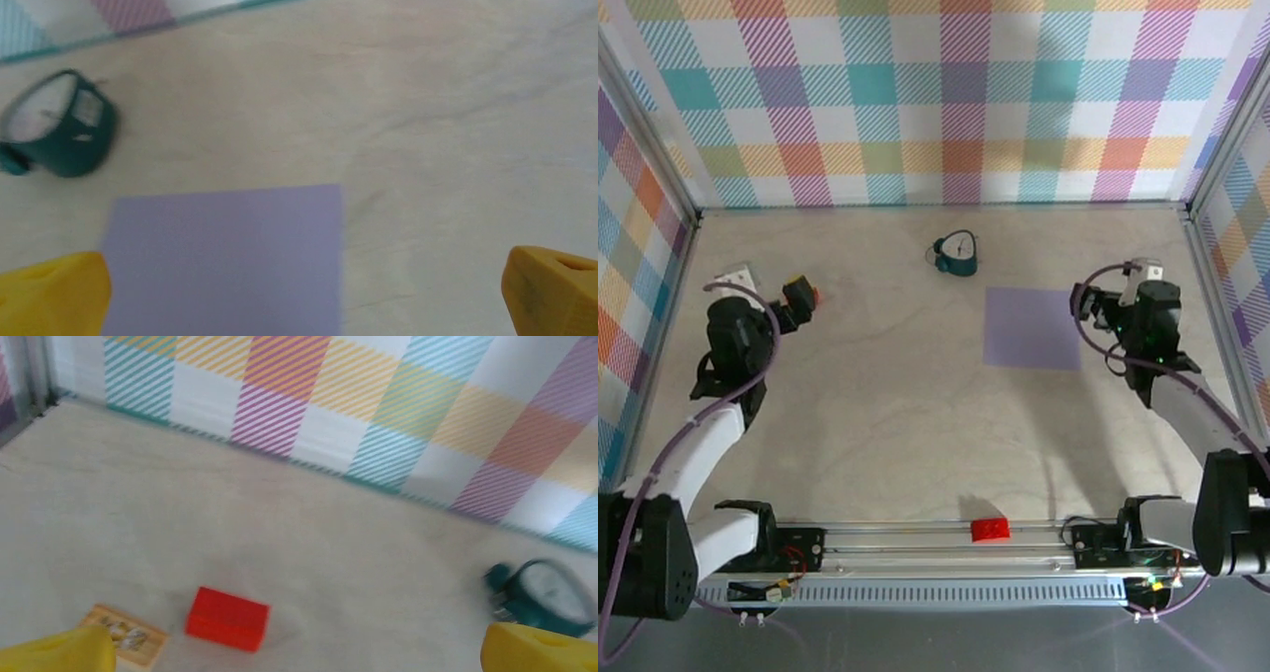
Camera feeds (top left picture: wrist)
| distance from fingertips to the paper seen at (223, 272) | 19.2 centimetres. |
